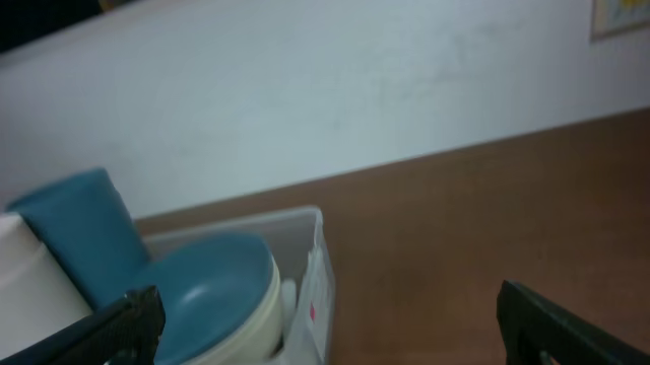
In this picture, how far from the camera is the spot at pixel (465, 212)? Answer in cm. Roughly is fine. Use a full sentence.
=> The spot at pixel (465, 212) lies at roughly 44 cm from the camera.
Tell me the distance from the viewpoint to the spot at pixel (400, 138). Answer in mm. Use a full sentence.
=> Along the camera's viewing axis, the spot at pixel (400, 138) is 632 mm out.
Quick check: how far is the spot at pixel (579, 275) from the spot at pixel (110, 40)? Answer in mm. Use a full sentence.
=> Going straight from the spot at pixel (579, 275) to the spot at pixel (110, 40) covers 767 mm.
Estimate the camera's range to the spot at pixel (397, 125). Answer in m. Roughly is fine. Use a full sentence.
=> Measured from the camera, the spot at pixel (397, 125) is 0.62 m away.
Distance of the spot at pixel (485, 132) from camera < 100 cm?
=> yes
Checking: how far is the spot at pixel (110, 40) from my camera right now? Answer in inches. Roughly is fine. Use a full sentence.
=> The distance between the lens and the spot at pixel (110, 40) is 23 in.
